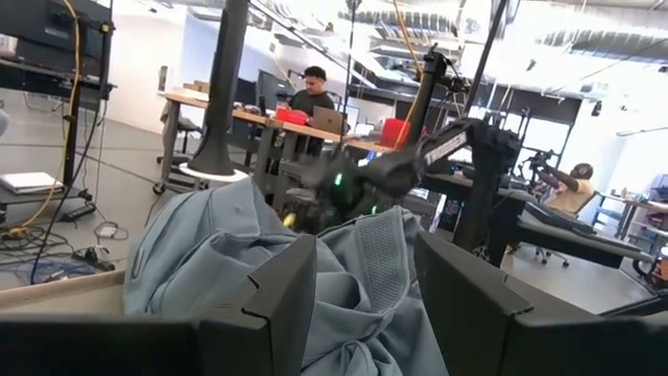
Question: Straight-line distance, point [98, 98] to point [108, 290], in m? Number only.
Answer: 2.616

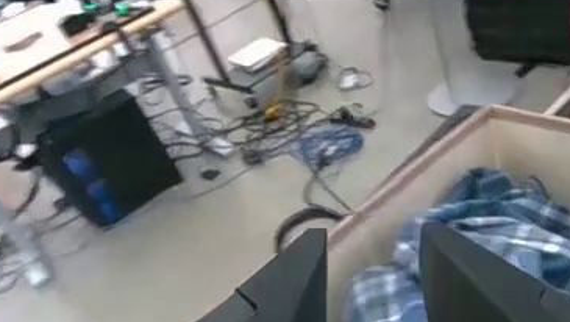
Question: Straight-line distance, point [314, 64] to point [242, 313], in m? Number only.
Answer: 3.089

